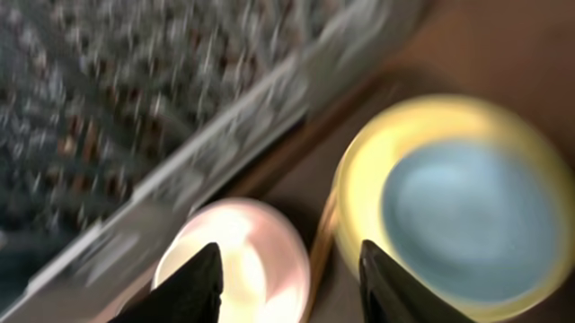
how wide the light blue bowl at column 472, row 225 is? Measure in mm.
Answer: 132
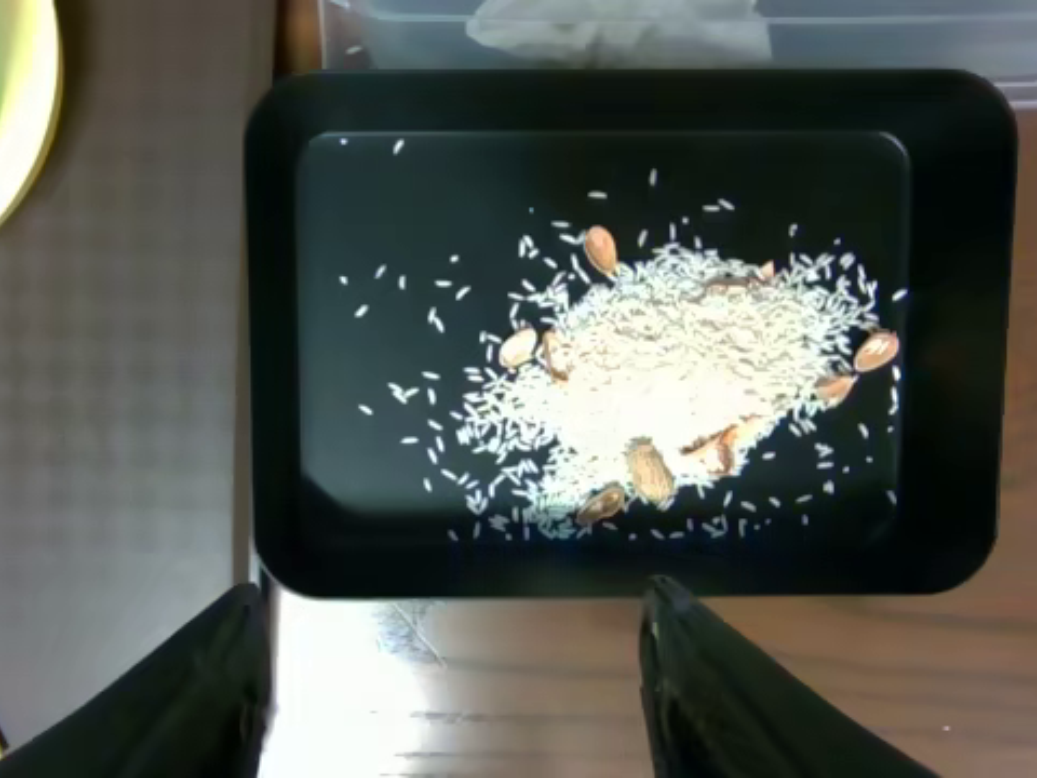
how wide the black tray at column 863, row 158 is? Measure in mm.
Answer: 195
